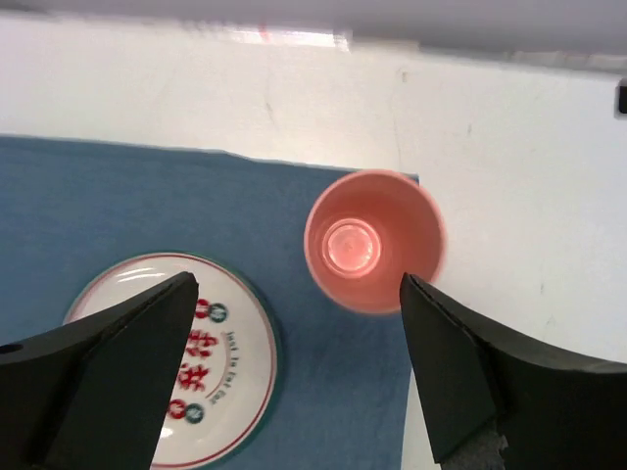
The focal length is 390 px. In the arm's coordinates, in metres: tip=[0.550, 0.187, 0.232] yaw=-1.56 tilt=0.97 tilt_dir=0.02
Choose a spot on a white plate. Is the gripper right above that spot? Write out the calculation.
White plate: pixel (222, 392)
Where the gripper would land: (311, 276)
Gap right in the picture ~ -0.080 m
Gap up in the picture ~ -0.107 m
Picture right, in the arm's axes = (cos(yaw), sin(yaw)) = (cos(-1.56), sin(-1.56)) = (0.011, -1.000)
Picture up, in the arm's axes = (-sin(yaw), cos(yaw)) = (1.000, 0.011)
Move = gap right * picture right + gap up * picture up = -0.080 * (0.011, -1.000) + (-0.107) * (1.000, 0.011) = (-0.108, 0.079) m
Goal = tip + move = (0.550, 0.187) + (-0.108, 0.079) = (0.442, 0.266) m
Length of the move = sqrt((-0.108)**2 + 0.079**2) = 0.134 m
Lined up (within 0.02 m)? 0.134 >= 0.02, so no
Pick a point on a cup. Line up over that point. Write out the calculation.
Cup: pixel (375, 227)
Where the gripper would land: (311, 276)
Gap right in the picture ~ 0.059 m
Gap up in the picture ~ 0.044 m
Picture right, in the arm's axes = (cos(yaw), sin(yaw)) = (cos(-1.56), sin(-1.56)) = (0.011, -1.000)
Picture up, in the arm's axes = (-sin(yaw), cos(yaw)) = (1.000, 0.011)
Move = gap right * picture right + gap up * picture up = 0.059 * (0.011, -1.000) + 0.044 * (1.000, 0.011) = (0.045, -0.059) m
Goal = tip + move = (0.550, 0.187) + (0.045, -0.059) = (0.595, 0.128) m
Length of the move = sqrt(0.045**2 + (-0.059)**2) = 0.074 m
Lined up already (within 0.02 m)? 0.074 >= 0.02, so no
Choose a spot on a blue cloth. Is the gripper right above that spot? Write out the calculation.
Blue cloth: pixel (85, 206)
Where the gripper would land: (311, 276)
Gap right in the picture ~ -0.213 m
Gap up in the picture ~ 0.065 m
Picture right, in the arm's axes = (cos(yaw), sin(yaw)) = (cos(-1.56), sin(-1.56)) = (0.011, -1.000)
Picture up, in the arm's axes = (-sin(yaw), cos(yaw)) = (1.000, 0.011)
Move = gap right * picture right + gap up * picture up = -0.213 * (0.011, -1.000) + 0.065 * (1.000, 0.011) = (0.063, 0.214) m
Goal = tip + move = (0.550, 0.187) + (0.063, 0.214) = (0.613, 0.401) m
Length of the move = sqrt(0.063**2 + 0.214**2) = 0.223 m
Lined up (within 0.02 m)? 0.223 >= 0.02, so no
